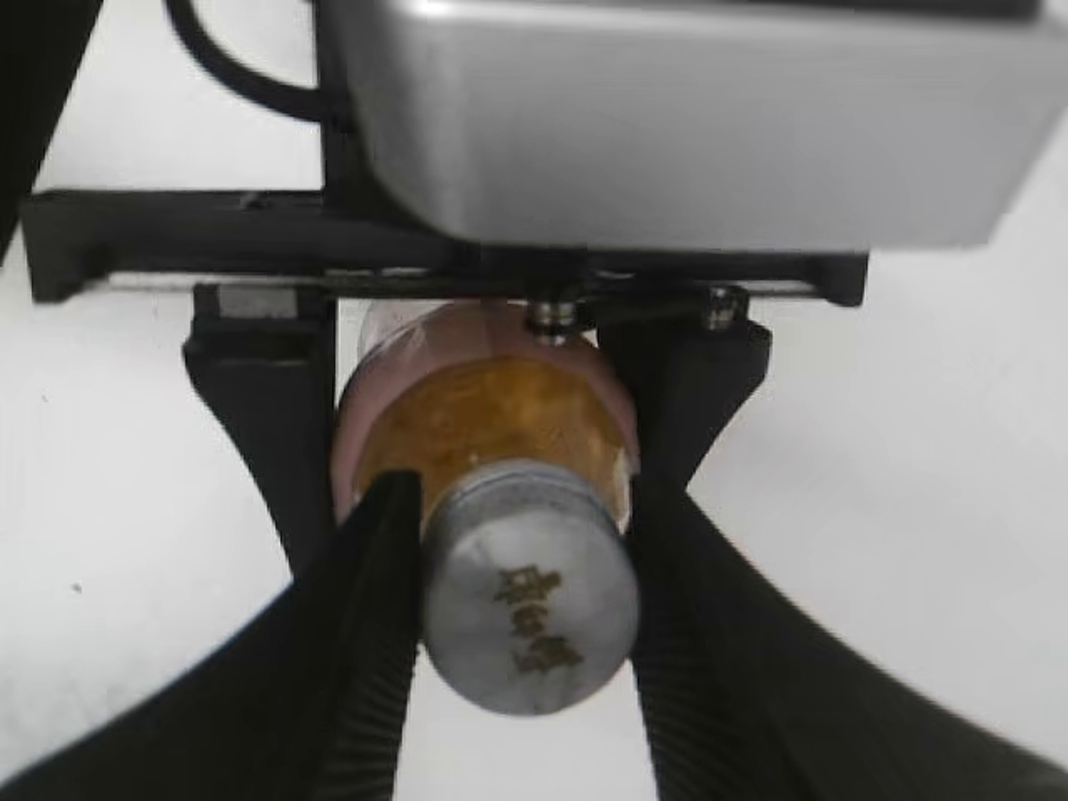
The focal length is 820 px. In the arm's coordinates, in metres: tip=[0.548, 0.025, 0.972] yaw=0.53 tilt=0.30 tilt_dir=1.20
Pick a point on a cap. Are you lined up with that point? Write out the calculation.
Cap: pixel (529, 609)
Spot straight below the gripper: (530, 541)
Gap right in the picture ≈ -0.006 m
Gap up in the picture ≈ 0.002 m
Picture right, in the arm's axes = (cos(yaw), sin(yaw)) = (cos(0.53), sin(0.53)) = (0.863, 0.506)
Picture up, in the arm's axes = (-sin(yaw), cos(yaw)) = (-0.506, 0.863)
Move = gap right · picture right + gap up · picture up = -0.006 · (0.863, 0.506) + 0.002 · (-0.506, 0.863) = (-0.006, -0.001) m
Goal = tip + move = (0.548, 0.025) + (-0.006, -0.001) = (0.542, 0.024) m
Distance to move = √((-0.006)² + (-0.001)²) = 0.006 m
Lined up (within 0.02 m)? 0.006 < 0.02, so yes
